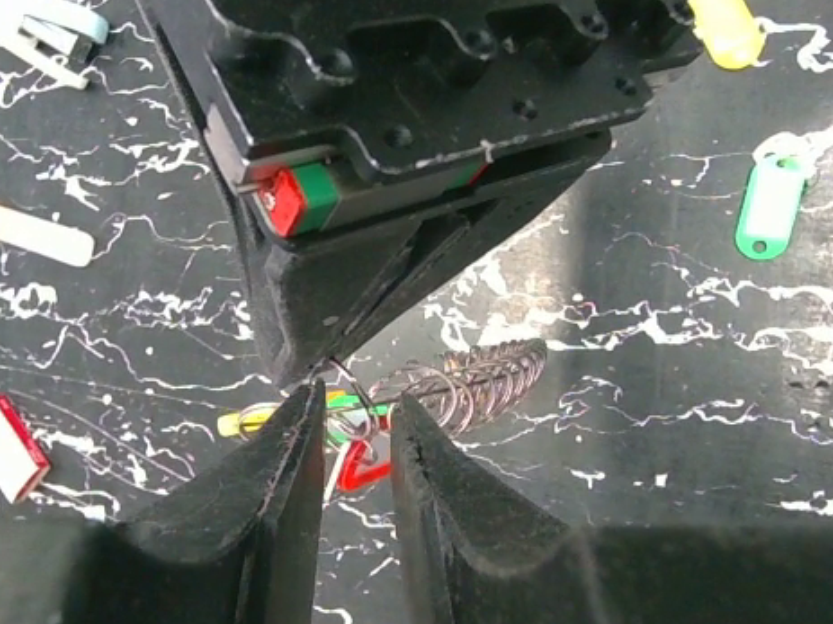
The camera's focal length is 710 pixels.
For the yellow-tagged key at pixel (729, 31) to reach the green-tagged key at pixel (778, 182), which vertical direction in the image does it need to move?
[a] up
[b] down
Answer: b
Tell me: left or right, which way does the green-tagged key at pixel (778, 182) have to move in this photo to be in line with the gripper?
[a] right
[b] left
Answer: b
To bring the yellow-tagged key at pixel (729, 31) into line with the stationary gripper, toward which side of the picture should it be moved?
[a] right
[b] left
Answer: b
